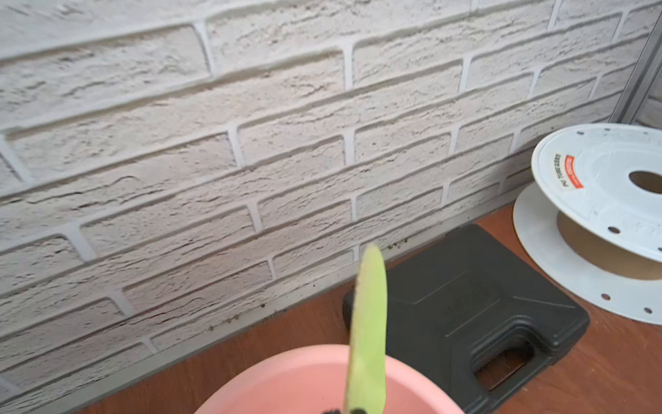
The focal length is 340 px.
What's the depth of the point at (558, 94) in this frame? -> The point at (558, 94) sits about 552 millimetres away.
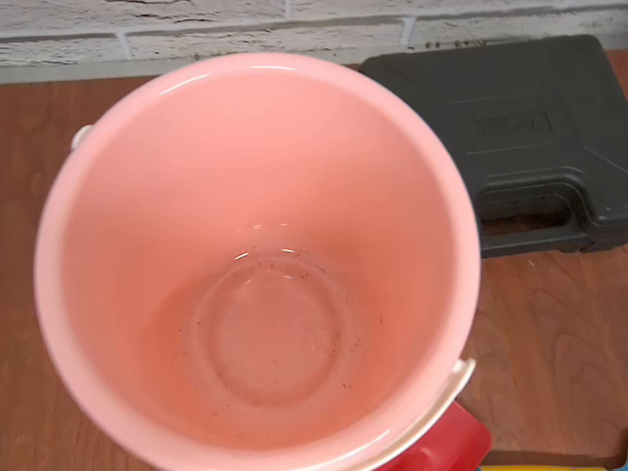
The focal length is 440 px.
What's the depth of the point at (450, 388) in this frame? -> The point at (450, 388) sits about 215 millimetres away.
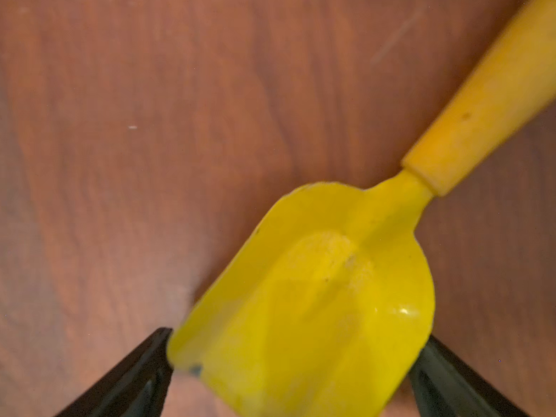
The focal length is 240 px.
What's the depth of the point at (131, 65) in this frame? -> The point at (131, 65) sits about 98 millimetres away.
